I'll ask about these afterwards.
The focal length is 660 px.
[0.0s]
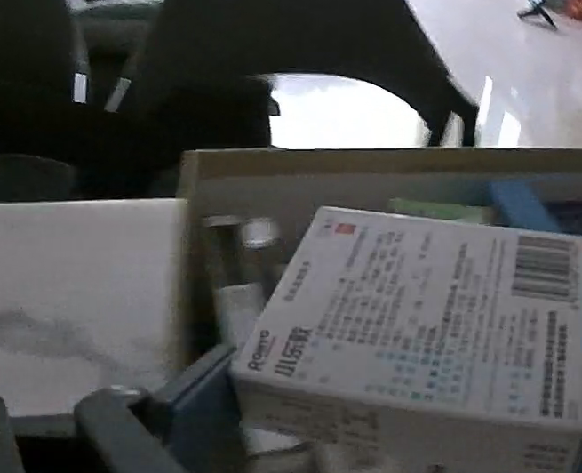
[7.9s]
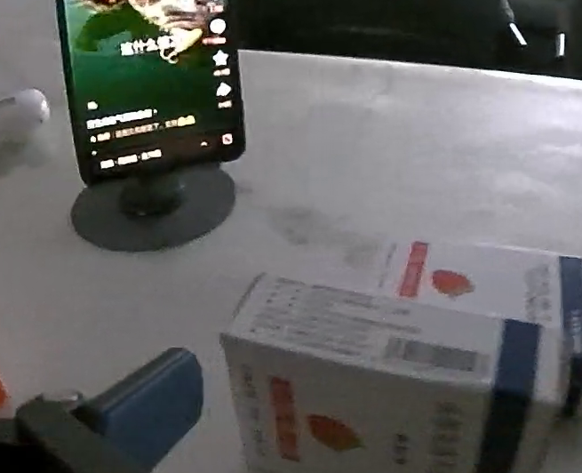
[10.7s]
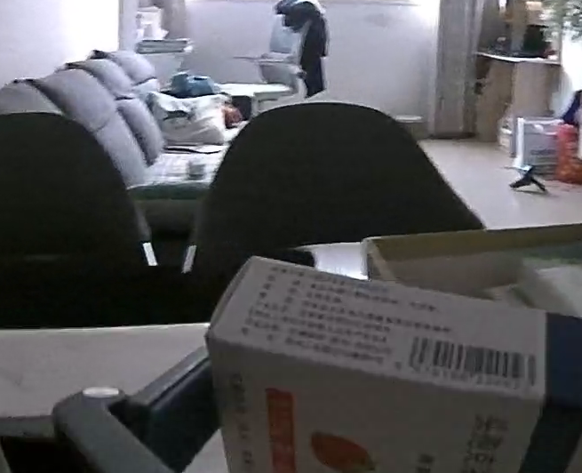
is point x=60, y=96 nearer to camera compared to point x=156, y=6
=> Yes
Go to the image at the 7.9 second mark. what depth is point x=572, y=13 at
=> 88.0 cm
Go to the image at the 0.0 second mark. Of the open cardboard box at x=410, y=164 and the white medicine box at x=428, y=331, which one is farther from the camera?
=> The open cardboard box
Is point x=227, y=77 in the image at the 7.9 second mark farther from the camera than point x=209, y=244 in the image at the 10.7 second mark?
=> No
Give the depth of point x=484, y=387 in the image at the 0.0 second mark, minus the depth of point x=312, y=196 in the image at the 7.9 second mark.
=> -20.6 cm
